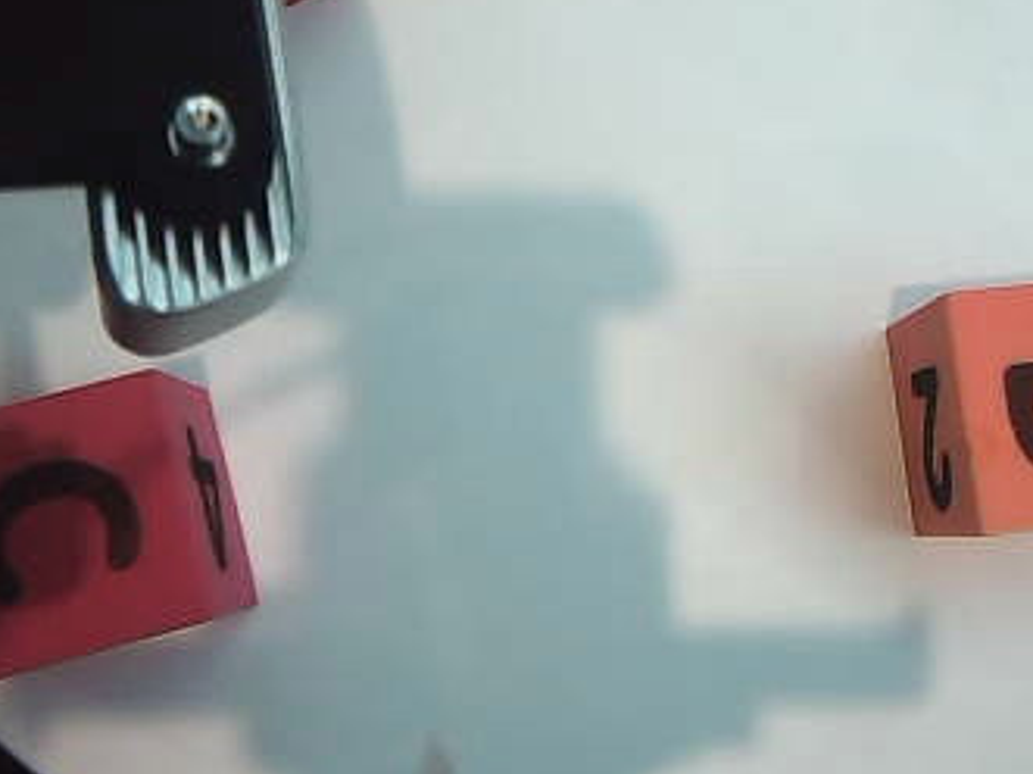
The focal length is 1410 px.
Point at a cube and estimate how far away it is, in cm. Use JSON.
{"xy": [76, 510], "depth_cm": 27.6}
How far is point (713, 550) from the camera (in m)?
0.331
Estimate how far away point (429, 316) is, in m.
0.335
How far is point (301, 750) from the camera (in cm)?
31.9
